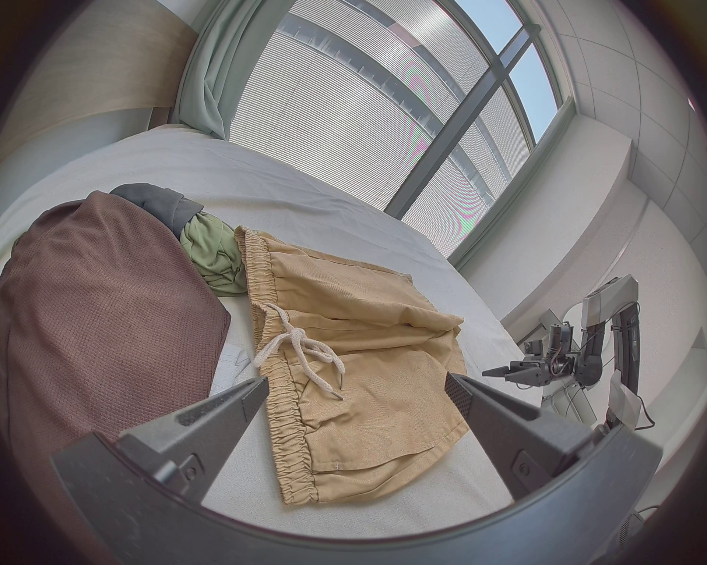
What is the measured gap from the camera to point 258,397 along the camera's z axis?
78 mm

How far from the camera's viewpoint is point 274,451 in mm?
116

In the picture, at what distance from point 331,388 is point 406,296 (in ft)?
1.018

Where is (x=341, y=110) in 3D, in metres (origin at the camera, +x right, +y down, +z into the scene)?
(-0.070, -1.008, 0.874)

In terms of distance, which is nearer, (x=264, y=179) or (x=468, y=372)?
(x=468, y=372)

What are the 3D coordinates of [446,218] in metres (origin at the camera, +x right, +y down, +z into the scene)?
(0.871, -0.611, 1.634)

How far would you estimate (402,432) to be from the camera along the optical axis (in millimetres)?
193

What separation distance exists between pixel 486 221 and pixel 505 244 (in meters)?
0.319

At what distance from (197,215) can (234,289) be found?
0.131m

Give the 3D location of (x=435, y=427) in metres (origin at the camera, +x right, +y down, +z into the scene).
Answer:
(0.119, 0.210, 0.221)

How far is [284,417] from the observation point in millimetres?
141

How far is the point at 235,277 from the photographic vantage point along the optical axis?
0.711ft

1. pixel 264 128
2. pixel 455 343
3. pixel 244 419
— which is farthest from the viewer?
pixel 264 128

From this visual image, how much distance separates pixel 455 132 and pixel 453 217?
2.549 feet

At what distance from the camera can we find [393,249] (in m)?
0.722

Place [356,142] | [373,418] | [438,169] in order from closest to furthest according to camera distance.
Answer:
[373,418]
[356,142]
[438,169]

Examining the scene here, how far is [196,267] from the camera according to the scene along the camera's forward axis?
185 mm

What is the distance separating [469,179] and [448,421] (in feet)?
5.952

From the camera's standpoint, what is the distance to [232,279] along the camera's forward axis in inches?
8.42

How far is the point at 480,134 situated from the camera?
1.085m

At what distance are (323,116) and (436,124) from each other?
831 mm

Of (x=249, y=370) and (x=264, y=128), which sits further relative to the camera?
(x=264, y=128)

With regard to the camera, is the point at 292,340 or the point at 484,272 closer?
the point at 292,340
